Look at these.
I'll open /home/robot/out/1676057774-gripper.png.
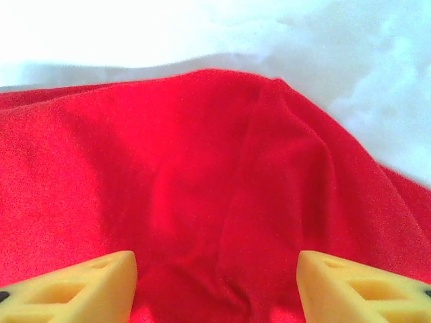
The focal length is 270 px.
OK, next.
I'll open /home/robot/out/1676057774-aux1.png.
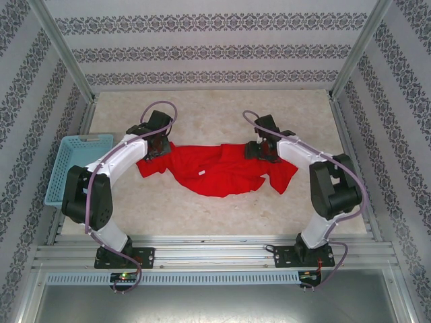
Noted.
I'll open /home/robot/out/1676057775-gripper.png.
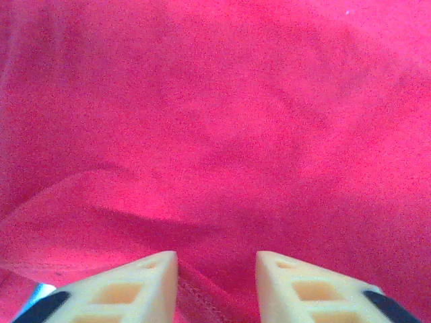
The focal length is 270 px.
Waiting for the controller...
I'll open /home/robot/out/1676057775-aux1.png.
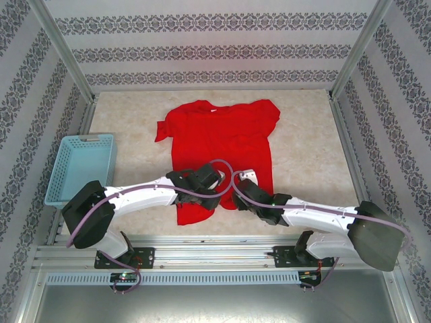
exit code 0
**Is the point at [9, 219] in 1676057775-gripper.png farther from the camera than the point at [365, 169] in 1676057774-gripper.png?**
yes

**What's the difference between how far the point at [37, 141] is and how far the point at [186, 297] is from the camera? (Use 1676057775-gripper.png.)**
46 millimetres

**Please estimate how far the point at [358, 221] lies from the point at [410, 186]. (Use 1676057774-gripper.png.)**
33 millimetres

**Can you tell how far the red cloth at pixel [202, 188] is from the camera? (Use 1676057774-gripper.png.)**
137 millimetres

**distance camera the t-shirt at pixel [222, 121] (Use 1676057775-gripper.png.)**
145 millimetres

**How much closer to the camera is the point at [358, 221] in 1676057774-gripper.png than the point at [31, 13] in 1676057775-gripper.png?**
80 millimetres

